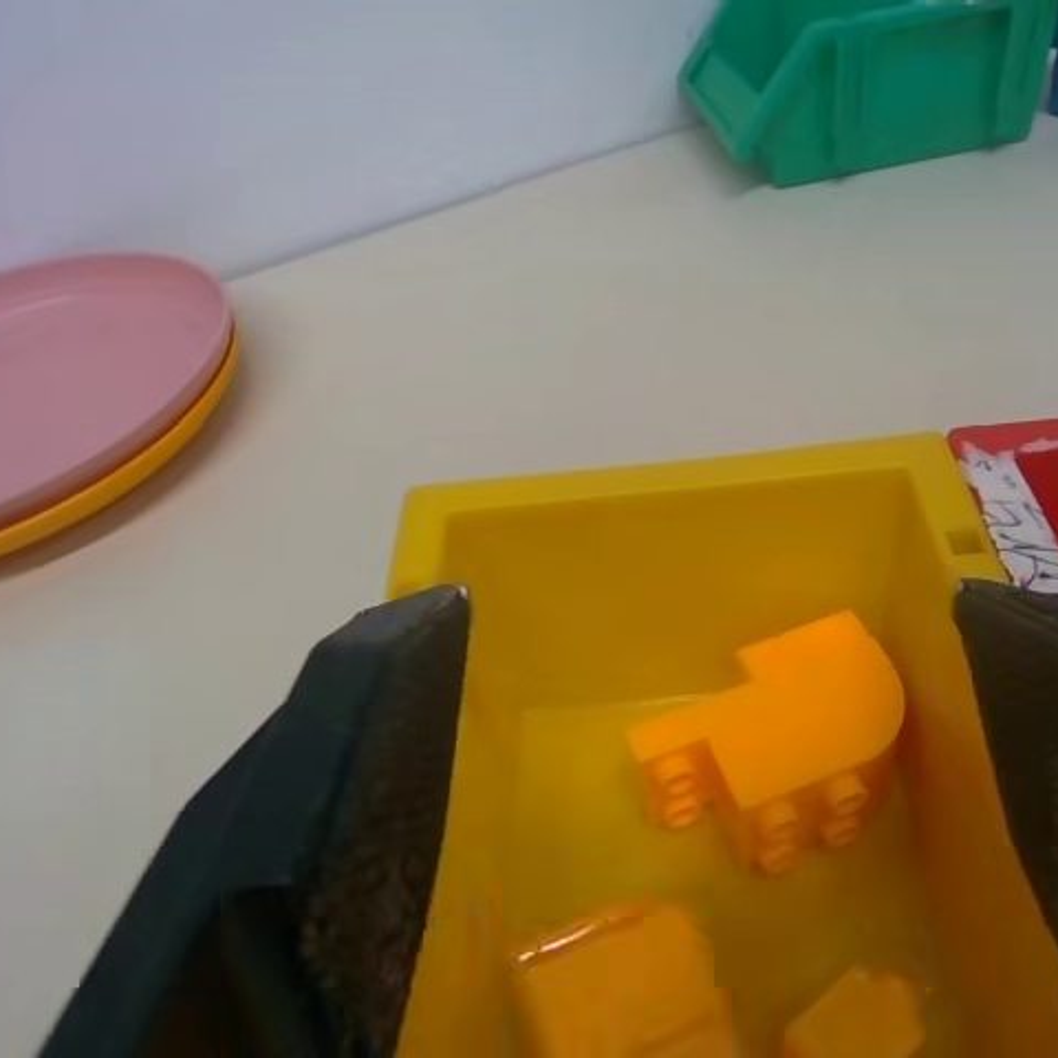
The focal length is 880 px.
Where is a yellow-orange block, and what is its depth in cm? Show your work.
Location: (867, 1015)
Edges: (805, 1012), (920, 1012)
Apparent size = 920 - 805 = 115 px
Actual size: about 2.2 cm
Depth = focal length * actual size / apparent size = 880 * 2.2 / 115 = 16.8 cm
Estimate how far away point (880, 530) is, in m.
0.202
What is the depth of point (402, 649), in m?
0.080
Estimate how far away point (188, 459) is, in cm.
36.5
